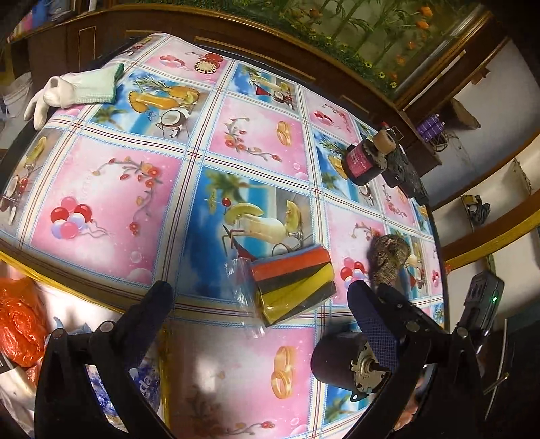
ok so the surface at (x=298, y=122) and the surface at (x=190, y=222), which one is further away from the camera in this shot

Farther: the surface at (x=298, y=122)

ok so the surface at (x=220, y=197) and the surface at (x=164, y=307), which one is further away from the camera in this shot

Farther: the surface at (x=220, y=197)

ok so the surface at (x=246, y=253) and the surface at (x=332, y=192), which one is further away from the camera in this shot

Farther: the surface at (x=332, y=192)

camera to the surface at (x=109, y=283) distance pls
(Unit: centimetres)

It's 12.2 cm away.

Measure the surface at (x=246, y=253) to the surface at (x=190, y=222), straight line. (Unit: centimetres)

About 5.5 cm apart.

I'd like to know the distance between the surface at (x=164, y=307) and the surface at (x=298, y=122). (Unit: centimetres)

I get 30.9 cm.

